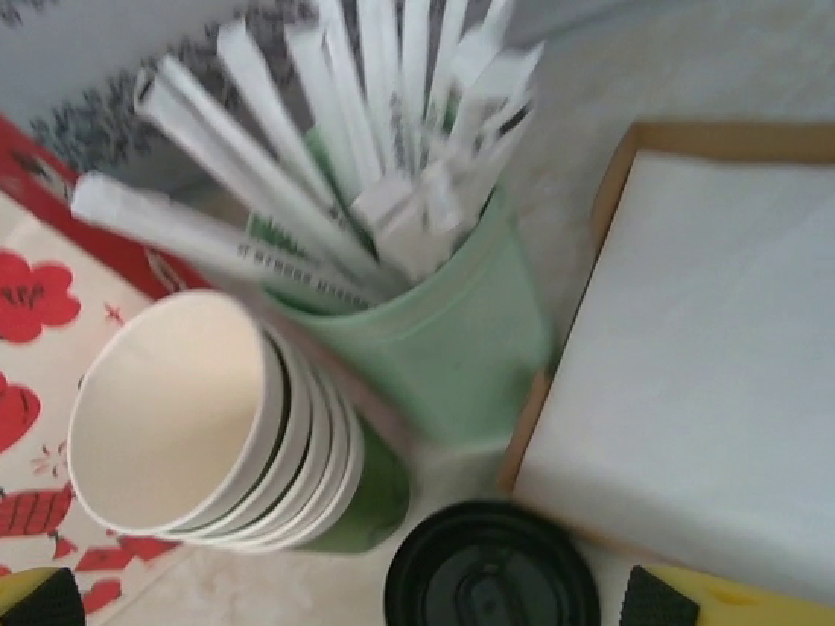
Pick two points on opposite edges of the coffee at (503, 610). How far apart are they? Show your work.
True size ≈ 9.4 cm
Edges: (385, 610), (600, 610)
Apparent size = 600 − 385 = 215 px
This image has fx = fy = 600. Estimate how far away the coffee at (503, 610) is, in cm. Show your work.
Distance from the camera = focal length × true size / apparent size = 600 × 9.4 / 215 = 26.2 cm
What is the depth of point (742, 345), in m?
0.266
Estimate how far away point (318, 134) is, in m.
0.253
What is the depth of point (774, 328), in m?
0.263
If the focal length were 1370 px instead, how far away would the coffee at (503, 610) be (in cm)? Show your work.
Distance from the camera = focal length × true size / apparent size = 1370 × 9.4 / 215 = 59.9 cm
